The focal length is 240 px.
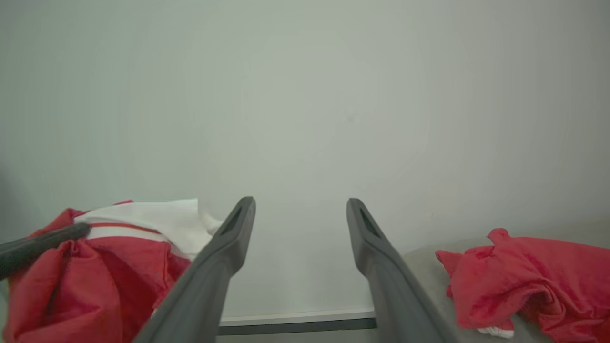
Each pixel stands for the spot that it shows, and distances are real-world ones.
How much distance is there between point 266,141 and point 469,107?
45.1 cm

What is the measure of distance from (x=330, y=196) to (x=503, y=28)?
491 millimetres

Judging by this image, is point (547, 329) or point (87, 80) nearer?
point (547, 329)

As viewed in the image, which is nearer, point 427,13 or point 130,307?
point 130,307

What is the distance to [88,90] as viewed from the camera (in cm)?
57.3

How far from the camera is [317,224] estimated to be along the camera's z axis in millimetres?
609

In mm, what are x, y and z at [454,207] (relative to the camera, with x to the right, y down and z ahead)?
(372, 42, 548)

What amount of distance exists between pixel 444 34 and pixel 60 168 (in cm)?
104.4

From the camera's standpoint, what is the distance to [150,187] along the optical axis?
63.5 cm

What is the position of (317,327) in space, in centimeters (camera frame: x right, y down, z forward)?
(5.1, 42.7, 71.3)

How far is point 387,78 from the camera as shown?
48.1 cm

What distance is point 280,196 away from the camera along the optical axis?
0.60 metres

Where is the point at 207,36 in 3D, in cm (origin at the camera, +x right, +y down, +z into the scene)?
(-20.7, -33.8, 50.2)

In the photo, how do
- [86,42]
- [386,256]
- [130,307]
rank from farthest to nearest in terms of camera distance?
[86,42]
[130,307]
[386,256]

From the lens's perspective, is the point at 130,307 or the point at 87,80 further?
the point at 87,80

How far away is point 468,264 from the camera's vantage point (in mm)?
279

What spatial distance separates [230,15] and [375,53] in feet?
1.04

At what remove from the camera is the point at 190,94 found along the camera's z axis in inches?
21.50

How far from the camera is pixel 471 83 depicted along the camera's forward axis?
46.1 cm

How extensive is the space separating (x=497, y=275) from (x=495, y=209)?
392 mm

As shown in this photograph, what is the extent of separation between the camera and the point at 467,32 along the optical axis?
434 millimetres

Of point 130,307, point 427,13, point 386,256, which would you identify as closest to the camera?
point 386,256

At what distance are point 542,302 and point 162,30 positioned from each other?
790 millimetres
